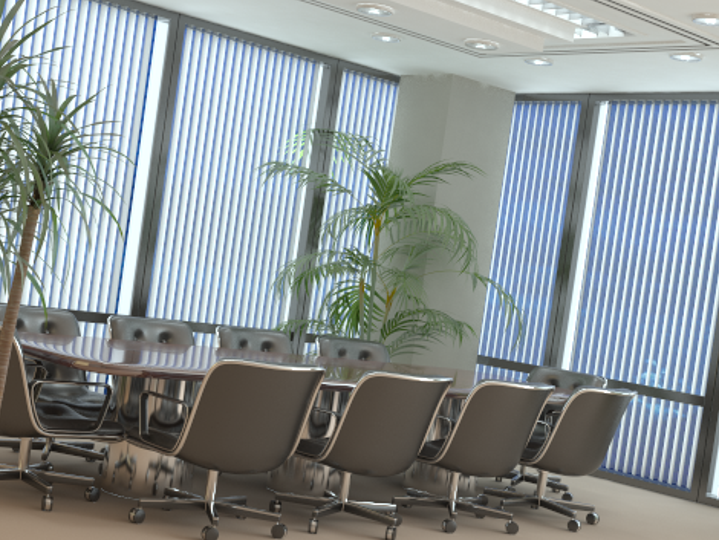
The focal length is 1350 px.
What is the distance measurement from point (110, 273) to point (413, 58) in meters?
2.89

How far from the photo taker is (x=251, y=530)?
21.4 ft

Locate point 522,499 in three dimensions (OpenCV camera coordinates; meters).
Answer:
(0.97, 1.37, 8.08)

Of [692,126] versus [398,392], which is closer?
[398,392]

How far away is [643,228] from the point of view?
35.3 ft

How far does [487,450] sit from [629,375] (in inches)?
146

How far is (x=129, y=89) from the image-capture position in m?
9.83

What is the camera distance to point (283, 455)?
6.36 metres

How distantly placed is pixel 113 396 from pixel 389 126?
5.34m

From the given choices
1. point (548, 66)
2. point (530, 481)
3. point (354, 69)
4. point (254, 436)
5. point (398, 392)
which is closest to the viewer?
point (254, 436)

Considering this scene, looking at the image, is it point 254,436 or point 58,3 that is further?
point 58,3

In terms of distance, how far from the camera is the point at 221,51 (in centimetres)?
1038

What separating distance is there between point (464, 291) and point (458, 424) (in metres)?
4.27

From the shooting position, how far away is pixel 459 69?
35.5 feet

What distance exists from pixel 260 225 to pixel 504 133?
2281 mm

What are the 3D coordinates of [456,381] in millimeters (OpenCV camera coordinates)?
(588, 681, 8217)

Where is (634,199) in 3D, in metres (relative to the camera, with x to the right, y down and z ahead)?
(2.18, -0.56, 10.89)

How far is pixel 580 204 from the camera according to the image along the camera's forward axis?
11.1 metres

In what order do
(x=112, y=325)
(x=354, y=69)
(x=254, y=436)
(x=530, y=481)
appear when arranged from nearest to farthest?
1. (x=254, y=436)
2. (x=112, y=325)
3. (x=530, y=481)
4. (x=354, y=69)

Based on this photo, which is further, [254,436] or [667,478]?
[667,478]

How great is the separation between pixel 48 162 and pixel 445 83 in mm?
7133

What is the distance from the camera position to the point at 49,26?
935cm

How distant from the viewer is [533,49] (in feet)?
28.1
